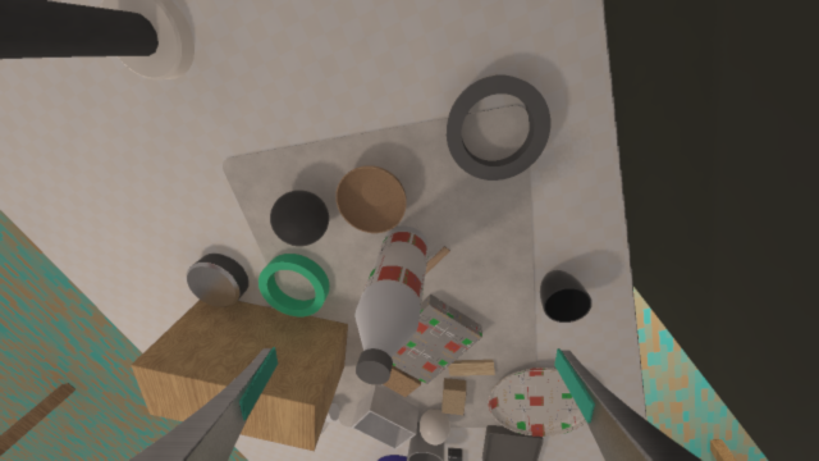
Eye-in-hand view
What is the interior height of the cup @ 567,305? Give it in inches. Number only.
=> 2
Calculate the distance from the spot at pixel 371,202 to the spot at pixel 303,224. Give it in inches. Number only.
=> 4
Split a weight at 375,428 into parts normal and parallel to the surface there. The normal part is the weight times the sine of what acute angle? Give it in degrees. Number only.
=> 0
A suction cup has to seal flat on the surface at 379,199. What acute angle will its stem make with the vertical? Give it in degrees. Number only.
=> 1
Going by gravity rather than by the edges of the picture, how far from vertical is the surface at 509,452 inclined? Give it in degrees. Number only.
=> 90
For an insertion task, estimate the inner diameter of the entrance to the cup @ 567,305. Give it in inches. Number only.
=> 2
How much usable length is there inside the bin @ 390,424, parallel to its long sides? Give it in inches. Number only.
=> 4
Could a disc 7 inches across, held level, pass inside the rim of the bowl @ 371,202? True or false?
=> false
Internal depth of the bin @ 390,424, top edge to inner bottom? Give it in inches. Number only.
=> 2
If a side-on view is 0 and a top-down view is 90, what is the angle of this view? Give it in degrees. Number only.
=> 61
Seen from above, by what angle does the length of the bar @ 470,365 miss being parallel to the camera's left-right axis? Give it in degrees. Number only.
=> 11
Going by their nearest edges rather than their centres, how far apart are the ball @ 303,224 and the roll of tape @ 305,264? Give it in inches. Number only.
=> 2
